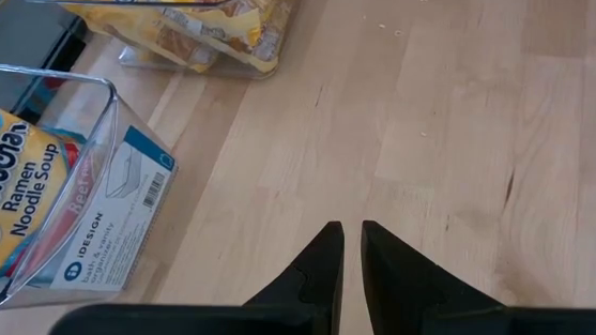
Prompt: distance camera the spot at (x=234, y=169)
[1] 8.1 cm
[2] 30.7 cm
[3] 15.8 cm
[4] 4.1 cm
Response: [2] 30.7 cm

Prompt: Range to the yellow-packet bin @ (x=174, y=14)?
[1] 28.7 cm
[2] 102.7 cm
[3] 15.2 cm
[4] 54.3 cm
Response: [1] 28.7 cm

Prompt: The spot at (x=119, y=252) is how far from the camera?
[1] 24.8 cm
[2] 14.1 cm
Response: [1] 24.8 cm

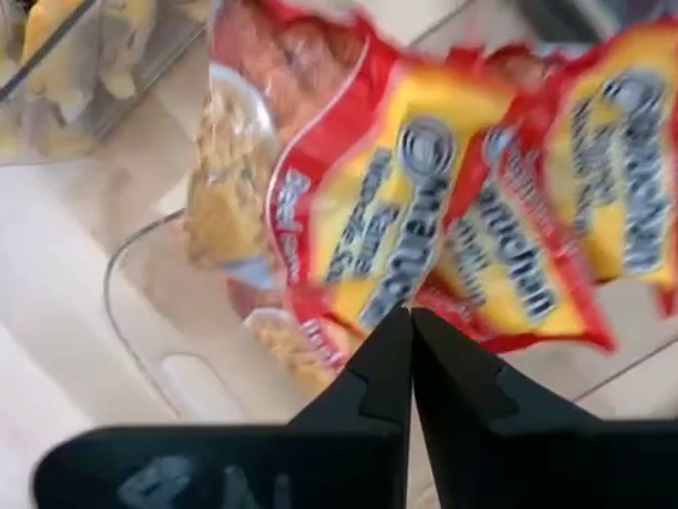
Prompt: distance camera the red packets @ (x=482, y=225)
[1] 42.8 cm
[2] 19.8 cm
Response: [2] 19.8 cm

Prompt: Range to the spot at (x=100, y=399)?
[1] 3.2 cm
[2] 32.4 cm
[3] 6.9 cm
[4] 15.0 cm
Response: [2] 32.4 cm

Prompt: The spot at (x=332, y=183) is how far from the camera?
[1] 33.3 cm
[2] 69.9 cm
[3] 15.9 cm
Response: [3] 15.9 cm

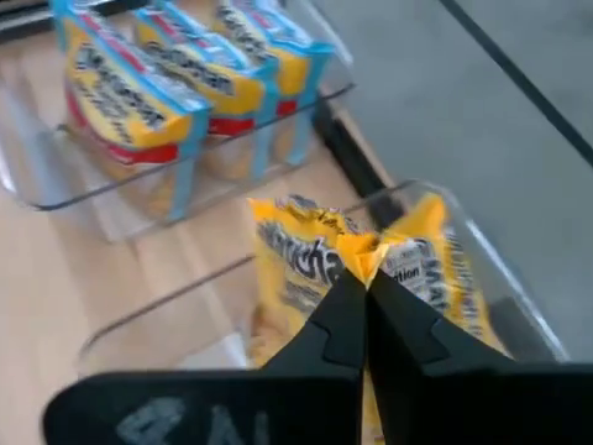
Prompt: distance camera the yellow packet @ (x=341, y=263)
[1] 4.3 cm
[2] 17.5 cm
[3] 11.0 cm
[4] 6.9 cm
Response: [3] 11.0 cm

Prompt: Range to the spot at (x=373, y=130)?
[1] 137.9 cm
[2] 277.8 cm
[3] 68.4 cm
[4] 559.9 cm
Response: [1] 137.9 cm

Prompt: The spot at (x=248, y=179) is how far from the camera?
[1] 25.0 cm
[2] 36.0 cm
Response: [2] 36.0 cm

